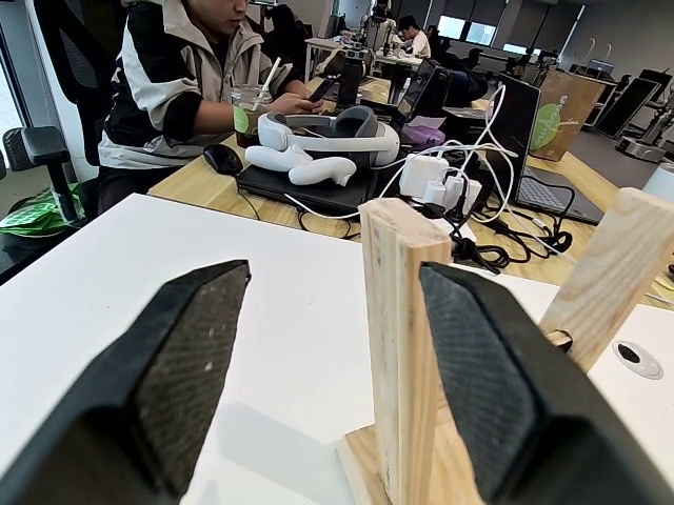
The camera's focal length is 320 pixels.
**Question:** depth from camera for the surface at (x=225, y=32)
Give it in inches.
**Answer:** Seen from the camera, the surface at (x=225, y=32) lies at a depth of 35.8 in.

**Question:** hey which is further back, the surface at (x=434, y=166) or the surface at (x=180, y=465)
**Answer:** Of the surface at (x=434, y=166) and the surface at (x=180, y=465), the one sitting further away is the surface at (x=434, y=166).

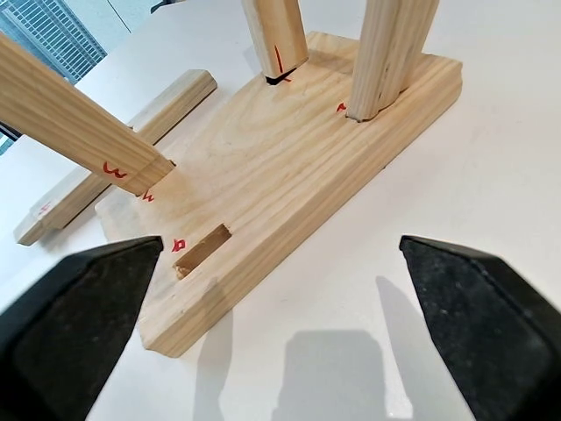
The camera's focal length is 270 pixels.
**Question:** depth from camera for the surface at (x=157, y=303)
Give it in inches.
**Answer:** Seen from the camera, the surface at (x=157, y=303) lies at a depth of 5.8 in.

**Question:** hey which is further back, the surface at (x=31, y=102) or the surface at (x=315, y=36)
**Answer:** Of the surface at (x=31, y=102) and the surface at (x=315, y=36), the one sitting further away is the surface at (x=315, y=36).

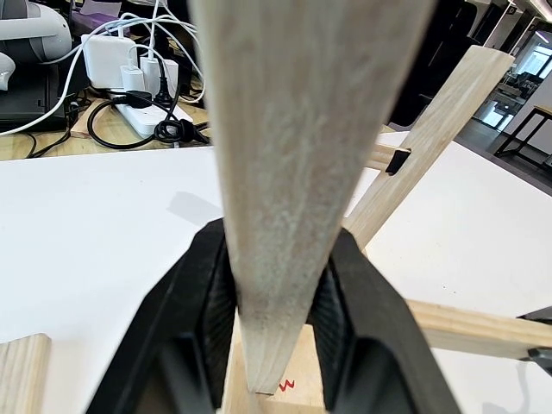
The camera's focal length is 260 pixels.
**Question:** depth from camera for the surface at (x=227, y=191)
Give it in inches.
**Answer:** Seen from the camera, the surface at (x=227, y=191) lies at a depth of 2.1 in.

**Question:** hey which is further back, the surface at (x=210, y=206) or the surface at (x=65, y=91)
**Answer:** Of the surface at (x=210, y=206) and the surface at (x=65, y=91), the one sitting further away is the surface at (x=65, y=91).

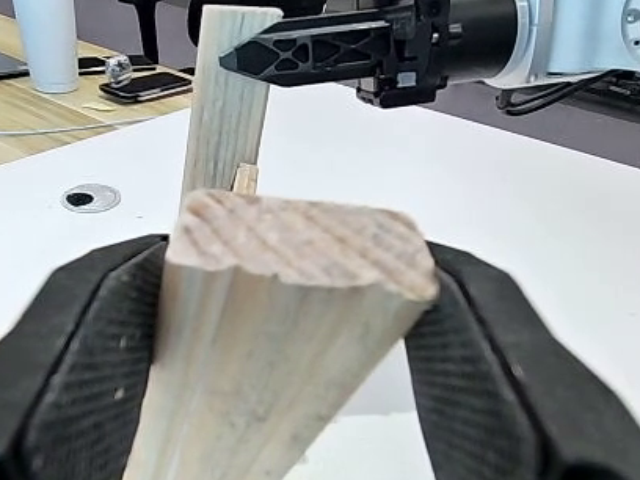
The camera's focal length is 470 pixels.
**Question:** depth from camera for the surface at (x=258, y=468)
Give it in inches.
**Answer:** Seen from the camera, the surface at (x=258, y=468) lies at a depth of 4.6 in.

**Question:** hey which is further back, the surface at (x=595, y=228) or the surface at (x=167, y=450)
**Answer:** Of the surface at (x=595, y=228) and the surface at (x=167, y=450), the one sitting further away is the surface at (x=595, y=228).

